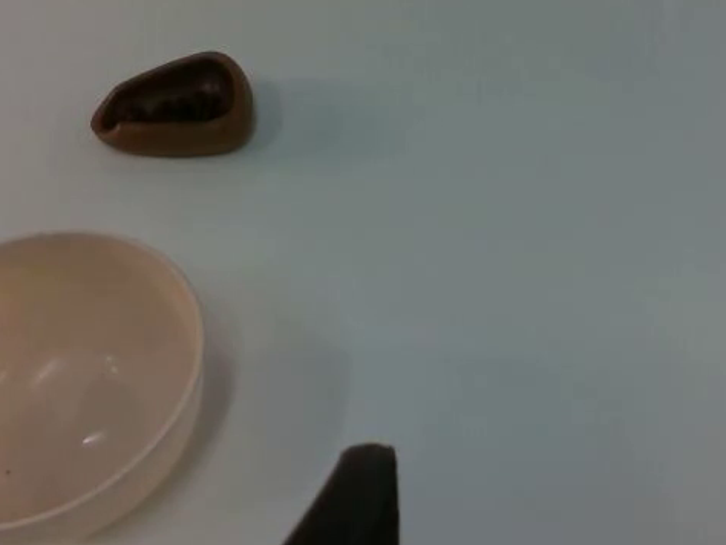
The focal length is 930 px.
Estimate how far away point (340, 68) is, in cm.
61.4
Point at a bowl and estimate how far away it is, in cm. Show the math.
Pixel: (63, 380)
Edges: (76, 233), (76, 538)
Size in the image = 538 − 233 = 305 px
Actual size ≈ 13.8 cm
Distance from the camera = focal length × actual size / size in the image = 930 × 13.8 / 305 = 42.1 cm
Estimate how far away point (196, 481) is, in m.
0.424
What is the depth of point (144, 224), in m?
0.530
